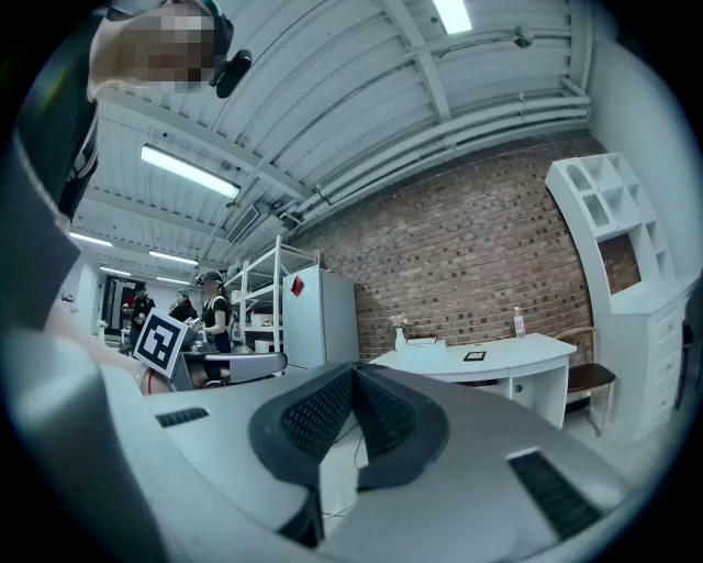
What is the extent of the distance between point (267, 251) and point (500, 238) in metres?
3.508

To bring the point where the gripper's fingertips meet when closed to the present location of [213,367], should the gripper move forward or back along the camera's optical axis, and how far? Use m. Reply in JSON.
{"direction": "forward", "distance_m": 0.029}

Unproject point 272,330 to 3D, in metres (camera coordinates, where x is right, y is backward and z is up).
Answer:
(-0.779, -1.498, -0.521)

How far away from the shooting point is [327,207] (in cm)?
204.1

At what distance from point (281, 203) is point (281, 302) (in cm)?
154.4

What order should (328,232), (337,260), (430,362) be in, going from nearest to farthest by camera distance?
(430,362)
(337,260)
(328,232)

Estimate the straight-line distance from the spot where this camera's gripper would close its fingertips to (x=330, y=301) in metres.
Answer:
1.314

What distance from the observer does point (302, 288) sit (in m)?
1.411

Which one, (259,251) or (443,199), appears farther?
(259,251)

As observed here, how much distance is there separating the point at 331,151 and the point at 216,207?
2139mm

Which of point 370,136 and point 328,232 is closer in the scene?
point 370,136

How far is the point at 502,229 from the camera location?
107.9 cm

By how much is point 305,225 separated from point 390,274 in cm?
172.2

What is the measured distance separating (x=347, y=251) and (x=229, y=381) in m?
1.911

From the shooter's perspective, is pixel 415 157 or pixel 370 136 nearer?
pixel 415 157

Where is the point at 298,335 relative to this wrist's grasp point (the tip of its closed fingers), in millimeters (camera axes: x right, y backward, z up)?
(-461, -1251, -456)

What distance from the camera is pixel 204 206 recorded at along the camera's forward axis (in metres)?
2.112

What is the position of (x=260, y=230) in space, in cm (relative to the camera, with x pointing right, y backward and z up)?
(-152.8, -251.4, 79.2)

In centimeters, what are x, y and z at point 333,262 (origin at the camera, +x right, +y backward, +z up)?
(-24.0, -210.5, 19.7)

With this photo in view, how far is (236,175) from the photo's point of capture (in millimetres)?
1716

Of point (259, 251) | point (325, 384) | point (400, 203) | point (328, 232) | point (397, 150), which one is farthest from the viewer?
point (259, 251)

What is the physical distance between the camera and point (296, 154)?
5.384 ft

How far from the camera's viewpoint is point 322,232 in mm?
2340

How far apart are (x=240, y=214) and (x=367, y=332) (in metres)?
2.850

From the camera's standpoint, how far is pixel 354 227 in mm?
2005

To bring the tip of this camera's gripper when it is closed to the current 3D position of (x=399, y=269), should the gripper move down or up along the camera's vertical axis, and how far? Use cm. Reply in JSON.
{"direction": "up", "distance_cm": 12.8}

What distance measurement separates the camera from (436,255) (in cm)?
139.2
